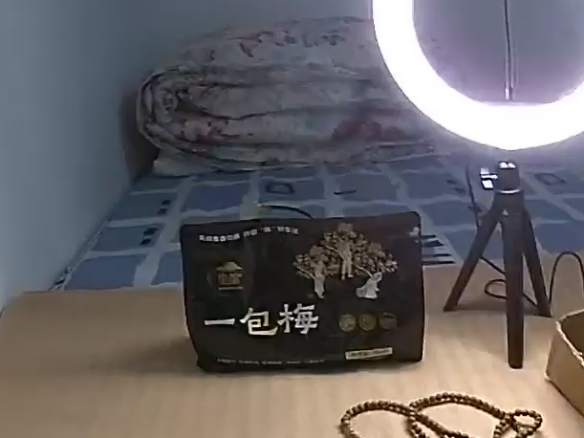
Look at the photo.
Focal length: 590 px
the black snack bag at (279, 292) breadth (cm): 13.8
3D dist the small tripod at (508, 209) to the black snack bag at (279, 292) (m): 0.241
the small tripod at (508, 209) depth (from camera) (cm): 57.0
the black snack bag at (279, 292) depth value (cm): 54.9
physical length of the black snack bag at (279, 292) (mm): 227
